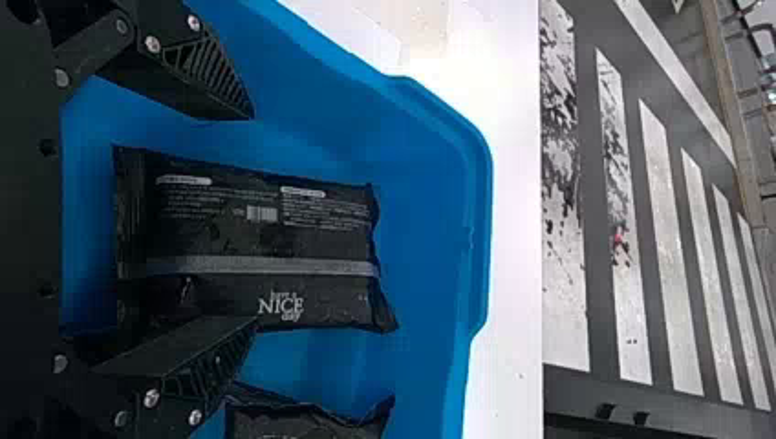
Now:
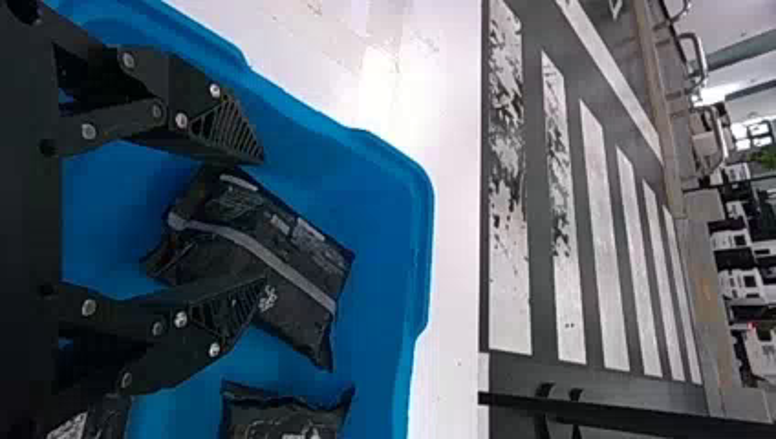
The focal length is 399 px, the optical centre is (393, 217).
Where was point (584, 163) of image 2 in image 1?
[645, 167]
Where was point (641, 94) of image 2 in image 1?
[709, 92]
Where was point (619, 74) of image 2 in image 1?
[683, 71]
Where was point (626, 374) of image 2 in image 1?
[700, 398]
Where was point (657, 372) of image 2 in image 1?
[737, 399]
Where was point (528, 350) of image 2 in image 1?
[585, 366]
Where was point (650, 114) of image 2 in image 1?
[720, 113]
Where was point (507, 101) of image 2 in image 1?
[560, 101]
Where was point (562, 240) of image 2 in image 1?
[622, 249]
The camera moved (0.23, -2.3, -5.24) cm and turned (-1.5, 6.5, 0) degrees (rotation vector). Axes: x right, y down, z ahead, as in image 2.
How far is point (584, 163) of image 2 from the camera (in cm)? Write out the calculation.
Same point in image 1: (645, 167)
Lens distortion: small
With the camera's turn undone = (645, 167) rotated by (1.5, -6.5, 0) degrees = (586, 160)
Disparity in y = 160 - 163 = -3 px, too small to triangulate
Estimated depth ≈ 326.2 cm
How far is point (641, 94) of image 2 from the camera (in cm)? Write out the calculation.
Same point in image 1: (709, 92)
Lens distortion: small
With the camera's turn undone = (709, 92) rotated by (1.5, -6.5, 0) degrees = (643, 91)
Disparity in y = 91 - 94 = -3 px, too small to triangulate
Estimated depth ≈ 559.0 cm
